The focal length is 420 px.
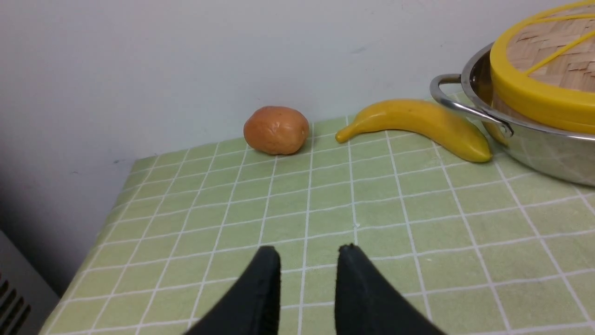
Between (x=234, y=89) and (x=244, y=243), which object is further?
(x=234, y=89)

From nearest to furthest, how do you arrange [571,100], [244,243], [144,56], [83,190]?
[571,100]
[244,243]
[144,56]
[83,190]

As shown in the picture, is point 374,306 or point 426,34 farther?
point 426,34

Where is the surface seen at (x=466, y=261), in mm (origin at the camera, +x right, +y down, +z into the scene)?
(123, 66, 311)

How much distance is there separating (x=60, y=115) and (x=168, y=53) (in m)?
0.17

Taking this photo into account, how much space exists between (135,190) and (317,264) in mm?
274

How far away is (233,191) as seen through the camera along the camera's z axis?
1.505 feet

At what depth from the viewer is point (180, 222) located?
0.43m

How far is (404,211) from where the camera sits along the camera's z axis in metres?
0.37

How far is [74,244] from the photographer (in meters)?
0.66

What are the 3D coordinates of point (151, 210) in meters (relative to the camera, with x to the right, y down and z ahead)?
(-0.164, 0.041, 0.467)

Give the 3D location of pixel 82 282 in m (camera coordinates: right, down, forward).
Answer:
(-0.202, 0.102, 0.393)

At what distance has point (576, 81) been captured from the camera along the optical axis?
323mm

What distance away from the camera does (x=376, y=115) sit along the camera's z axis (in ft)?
1.58

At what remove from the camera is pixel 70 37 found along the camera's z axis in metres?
0.46

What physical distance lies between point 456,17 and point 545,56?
132 mm

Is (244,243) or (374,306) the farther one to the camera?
(244,243)

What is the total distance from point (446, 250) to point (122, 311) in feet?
0.88

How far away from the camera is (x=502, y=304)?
0.910 ft

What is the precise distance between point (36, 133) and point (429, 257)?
0.49 meters

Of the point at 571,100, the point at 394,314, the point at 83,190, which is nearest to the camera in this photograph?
the point at 394,314

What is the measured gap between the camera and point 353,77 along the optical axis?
50.0 centimetres

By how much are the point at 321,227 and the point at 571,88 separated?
8.95 inches
